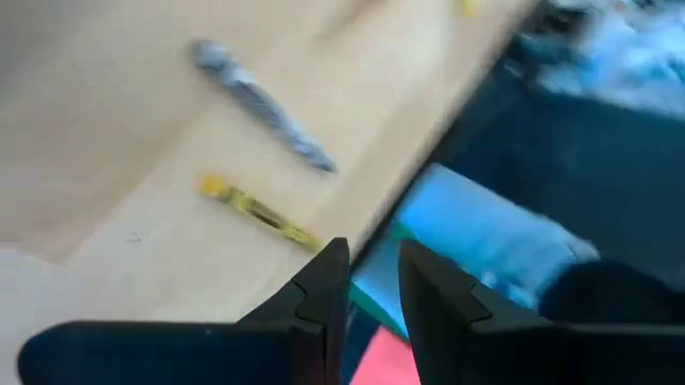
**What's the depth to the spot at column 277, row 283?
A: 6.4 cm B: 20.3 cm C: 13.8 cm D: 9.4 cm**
B

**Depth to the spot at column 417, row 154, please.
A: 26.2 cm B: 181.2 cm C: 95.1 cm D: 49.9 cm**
A

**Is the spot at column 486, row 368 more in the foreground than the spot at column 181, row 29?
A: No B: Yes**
B

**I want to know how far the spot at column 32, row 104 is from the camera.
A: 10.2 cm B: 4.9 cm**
A

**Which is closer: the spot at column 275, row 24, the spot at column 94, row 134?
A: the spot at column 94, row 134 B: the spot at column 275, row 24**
A

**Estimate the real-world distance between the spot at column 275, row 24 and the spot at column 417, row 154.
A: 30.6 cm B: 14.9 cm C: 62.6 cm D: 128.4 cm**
B

